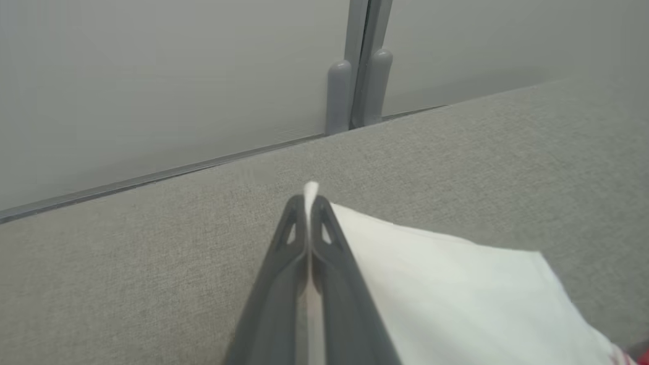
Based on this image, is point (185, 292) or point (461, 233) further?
point (461, 233)

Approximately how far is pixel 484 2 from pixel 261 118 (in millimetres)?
419

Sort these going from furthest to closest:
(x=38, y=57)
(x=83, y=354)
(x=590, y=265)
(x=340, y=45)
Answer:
1. (x=340, y=45)
2. (x=38, y=57)
3. (x=590, y=265)
4. (x=83, y=354)

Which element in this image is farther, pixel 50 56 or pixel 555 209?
pixel 50 56

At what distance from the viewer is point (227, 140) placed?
1.837 ft

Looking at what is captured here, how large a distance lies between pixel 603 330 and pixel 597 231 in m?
0.064

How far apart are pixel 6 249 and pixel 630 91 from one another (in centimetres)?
54.9

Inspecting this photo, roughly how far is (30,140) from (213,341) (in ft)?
1.640

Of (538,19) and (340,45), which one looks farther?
(538,19)

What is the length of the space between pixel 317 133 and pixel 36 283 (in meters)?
0.499

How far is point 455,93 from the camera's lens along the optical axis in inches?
25.82

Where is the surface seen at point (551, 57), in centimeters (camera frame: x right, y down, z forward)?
(48.6, -26.8, 64.2)

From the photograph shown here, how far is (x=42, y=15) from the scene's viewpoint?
0.304m

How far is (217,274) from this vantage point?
0.569 ft

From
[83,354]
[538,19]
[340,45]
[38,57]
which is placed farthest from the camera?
[538,19]

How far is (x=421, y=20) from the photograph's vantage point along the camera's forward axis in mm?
480

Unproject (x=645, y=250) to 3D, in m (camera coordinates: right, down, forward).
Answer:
(0.199, 0.042, 0.189)

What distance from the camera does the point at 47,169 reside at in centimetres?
48.6

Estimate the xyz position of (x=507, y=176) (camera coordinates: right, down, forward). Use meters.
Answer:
(0.132, -0.004, 0.224)

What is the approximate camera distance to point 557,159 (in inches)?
9.28

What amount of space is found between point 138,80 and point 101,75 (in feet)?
0.144

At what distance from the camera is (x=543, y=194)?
0.700ft

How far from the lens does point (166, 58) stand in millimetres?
395
